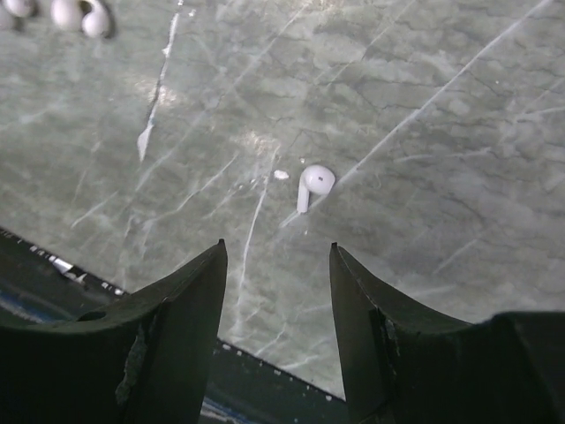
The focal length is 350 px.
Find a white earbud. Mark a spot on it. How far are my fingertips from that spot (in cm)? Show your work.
Where the fingertips would meet: at (276, 253), depth ≈ 14.9 cm
White earbud: at (67, 18), depth ≈ 18.4 cm
Ahead = object depth - fingertip depth = 18.4 - 14.9 = 3.5 cm
Right of the fingertips ≈ -11.3 cm
Down from the fingertips ≈ -12.1 cm
Total distance = √(ahead² + right² + down²) = √(3.5² + (-11.3)² + (-12.1)²) = 16.9 cm
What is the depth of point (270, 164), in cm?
20.0
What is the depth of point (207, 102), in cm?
19.5
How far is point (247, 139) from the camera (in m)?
0.20
